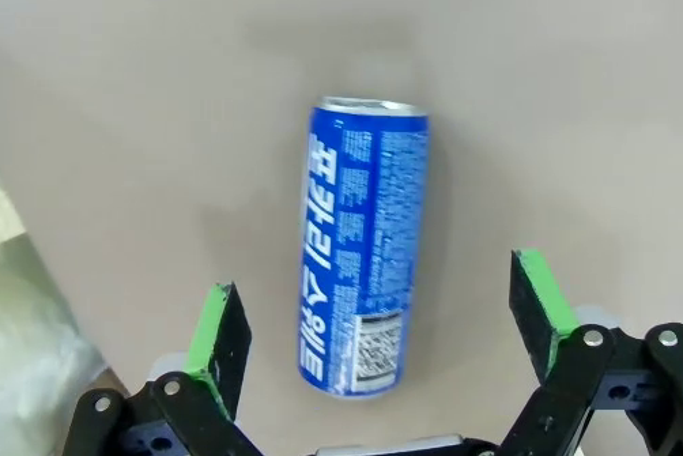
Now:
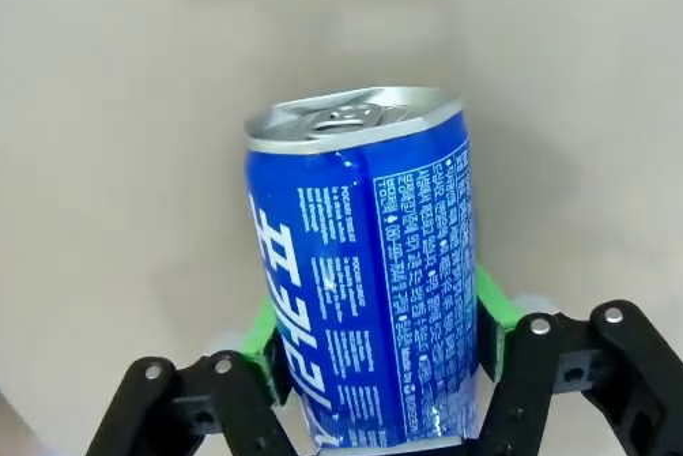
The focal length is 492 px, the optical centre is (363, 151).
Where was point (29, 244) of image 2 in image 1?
[145, 222]
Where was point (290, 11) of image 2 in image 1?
[324, 49]
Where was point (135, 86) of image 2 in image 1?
[228, 103]
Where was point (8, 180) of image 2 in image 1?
[131, 176]
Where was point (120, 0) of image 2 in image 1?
[215, 49]
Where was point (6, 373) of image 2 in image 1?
[111, 339]
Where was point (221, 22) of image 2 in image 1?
[282, 59]
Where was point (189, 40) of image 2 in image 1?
[262, 71]
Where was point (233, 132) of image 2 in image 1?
[293, 127]
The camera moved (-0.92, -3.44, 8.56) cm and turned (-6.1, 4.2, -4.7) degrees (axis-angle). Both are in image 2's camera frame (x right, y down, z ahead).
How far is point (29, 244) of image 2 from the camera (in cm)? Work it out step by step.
Same point in image 1: (145, 222)
Lens distortion: too large to triangulate
Depth ≈ 16.1 cm
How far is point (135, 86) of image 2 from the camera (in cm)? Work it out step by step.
Same point in image 1: (228, 103)
Lens distortion: too large to triangulate
Depth ≈ 14.5 cm
